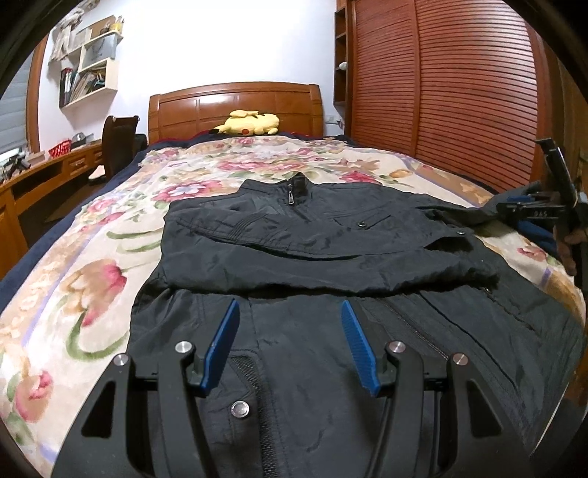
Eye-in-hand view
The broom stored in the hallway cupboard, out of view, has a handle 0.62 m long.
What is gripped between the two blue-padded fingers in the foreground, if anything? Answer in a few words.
Nothing, the fingers are open.
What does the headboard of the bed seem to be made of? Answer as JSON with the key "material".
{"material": "wood"}
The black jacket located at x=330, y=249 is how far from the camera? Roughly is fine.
approx. 30 cm
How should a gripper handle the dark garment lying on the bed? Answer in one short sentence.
Pinch a fold of the fabric gently and lift slowly so the zips don't snag.
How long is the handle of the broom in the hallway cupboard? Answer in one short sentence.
The broom's handle is 0.62 m long.
